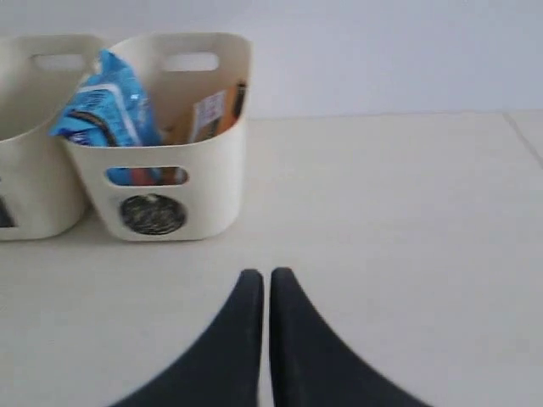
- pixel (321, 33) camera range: 57.6 cm
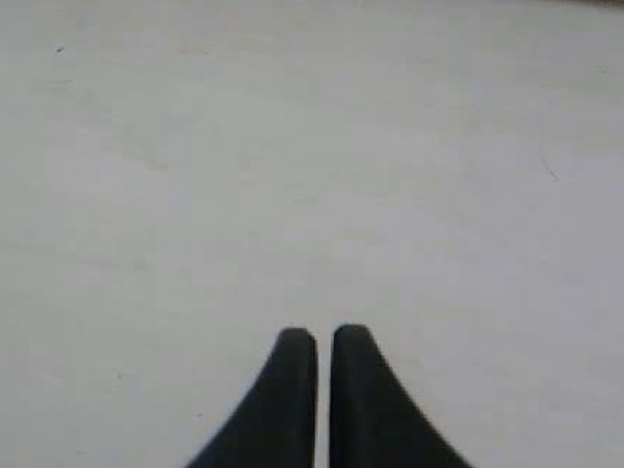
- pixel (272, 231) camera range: 35.1 cm
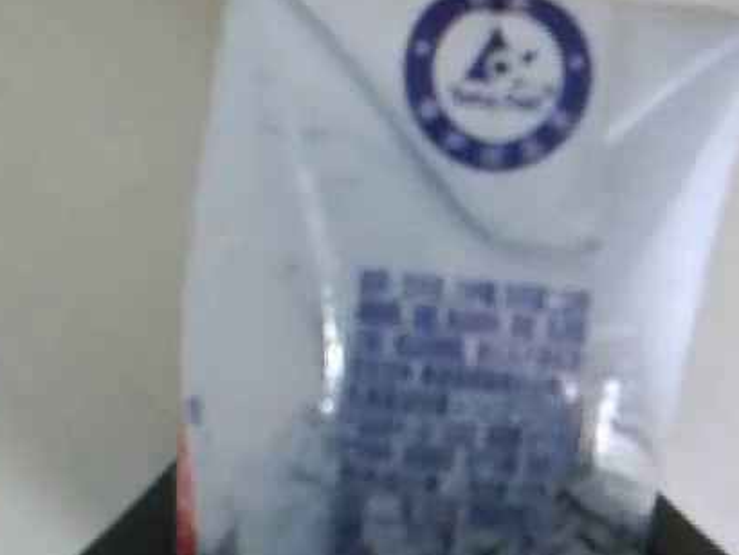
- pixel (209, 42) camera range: 11.8 cm
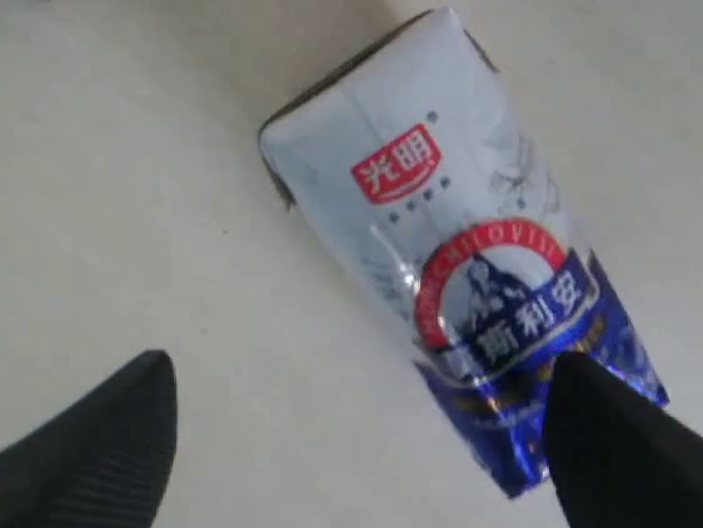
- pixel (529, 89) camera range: 16.1 cm
